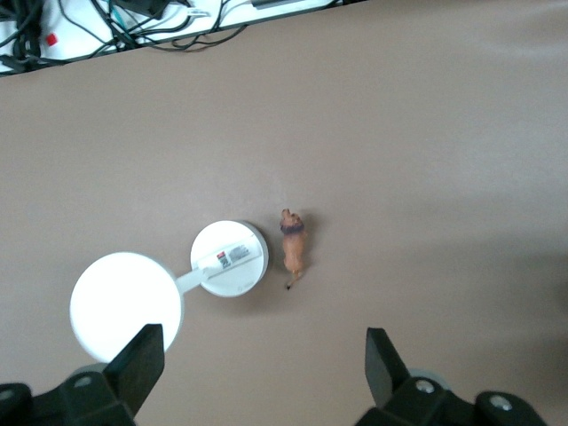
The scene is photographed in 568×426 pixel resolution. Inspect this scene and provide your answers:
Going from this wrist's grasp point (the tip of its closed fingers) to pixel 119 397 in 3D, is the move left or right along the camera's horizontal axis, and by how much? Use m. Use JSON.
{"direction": "left", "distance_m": 0.045}

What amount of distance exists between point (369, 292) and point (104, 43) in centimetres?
60.7

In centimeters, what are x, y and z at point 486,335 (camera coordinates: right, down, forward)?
(30.1, 17.8, 51.2)

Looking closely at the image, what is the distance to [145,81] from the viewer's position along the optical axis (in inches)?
22.60

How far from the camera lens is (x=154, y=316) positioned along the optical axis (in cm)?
35.0

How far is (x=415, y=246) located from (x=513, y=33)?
336 millimetres

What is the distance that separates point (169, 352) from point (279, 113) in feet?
1.46

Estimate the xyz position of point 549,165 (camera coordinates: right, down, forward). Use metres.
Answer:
(0.378, -0.074, 0.490)

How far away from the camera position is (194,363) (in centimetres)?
58.3

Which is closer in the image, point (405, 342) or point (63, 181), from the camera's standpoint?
point (405, 342)

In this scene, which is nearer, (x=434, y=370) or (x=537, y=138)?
(x=537, y=138)

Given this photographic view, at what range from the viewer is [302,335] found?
554 mm

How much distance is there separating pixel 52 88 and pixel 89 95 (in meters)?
0.07

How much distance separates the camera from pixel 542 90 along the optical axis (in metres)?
0.49

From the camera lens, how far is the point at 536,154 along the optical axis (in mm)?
492

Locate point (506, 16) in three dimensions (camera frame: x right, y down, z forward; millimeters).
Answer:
(315, -288, 490)

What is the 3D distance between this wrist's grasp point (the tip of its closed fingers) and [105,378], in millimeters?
74

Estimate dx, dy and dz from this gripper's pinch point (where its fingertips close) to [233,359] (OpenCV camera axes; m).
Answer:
(-0.078, 0.177, 0.409)

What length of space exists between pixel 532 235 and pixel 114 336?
564mm

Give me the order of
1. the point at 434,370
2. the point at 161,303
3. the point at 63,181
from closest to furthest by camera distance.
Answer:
1. the point at 161,303
2. the point at 434,370
3. the point at 63,181

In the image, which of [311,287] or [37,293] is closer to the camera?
[311,287]

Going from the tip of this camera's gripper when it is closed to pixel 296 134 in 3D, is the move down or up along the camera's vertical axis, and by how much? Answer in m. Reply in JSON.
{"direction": "up", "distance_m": 0.192}

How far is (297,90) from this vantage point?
0.54 meters

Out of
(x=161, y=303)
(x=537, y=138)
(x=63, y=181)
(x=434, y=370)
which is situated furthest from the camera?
(x=63, y=181)

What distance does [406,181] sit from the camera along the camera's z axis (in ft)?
1.71

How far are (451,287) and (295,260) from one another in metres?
0.24

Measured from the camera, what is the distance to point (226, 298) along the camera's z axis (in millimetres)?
570
